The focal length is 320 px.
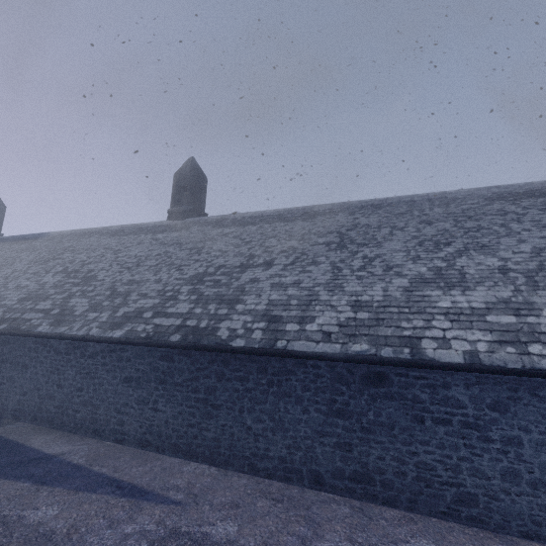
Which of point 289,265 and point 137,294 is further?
point 137,294

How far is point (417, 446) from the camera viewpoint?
649cm

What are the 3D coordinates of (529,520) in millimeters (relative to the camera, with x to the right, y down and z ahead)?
(4498, 4323, 5683)

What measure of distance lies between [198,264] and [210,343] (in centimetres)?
511

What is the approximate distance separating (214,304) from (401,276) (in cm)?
566

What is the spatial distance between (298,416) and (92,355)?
6.88m

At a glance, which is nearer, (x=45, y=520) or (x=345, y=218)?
(x=45, y=520)

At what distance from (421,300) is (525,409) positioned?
2913mm

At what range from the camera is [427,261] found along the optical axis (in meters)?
9.19

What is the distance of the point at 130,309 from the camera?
1103 centimetres

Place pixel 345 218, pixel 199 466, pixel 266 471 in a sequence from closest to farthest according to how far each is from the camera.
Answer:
1. pixel 266 471
2. pixel 199 466
3. pixel 345 218

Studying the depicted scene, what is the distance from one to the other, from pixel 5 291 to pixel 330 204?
15.7 meters

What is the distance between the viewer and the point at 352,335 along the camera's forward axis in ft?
24.8

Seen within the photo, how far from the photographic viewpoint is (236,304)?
383 inches

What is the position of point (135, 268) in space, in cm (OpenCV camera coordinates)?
(-607, -22, 1408)

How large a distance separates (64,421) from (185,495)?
5.80 metres

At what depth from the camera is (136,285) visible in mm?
12601

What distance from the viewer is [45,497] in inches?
260

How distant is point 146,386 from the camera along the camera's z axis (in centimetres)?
926

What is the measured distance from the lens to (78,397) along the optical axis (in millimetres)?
10176

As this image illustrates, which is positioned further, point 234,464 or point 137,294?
point 137,294

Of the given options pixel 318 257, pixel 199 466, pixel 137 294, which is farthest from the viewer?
pixel 137 294

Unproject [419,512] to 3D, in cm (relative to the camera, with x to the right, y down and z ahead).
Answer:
(285, 463, 633)
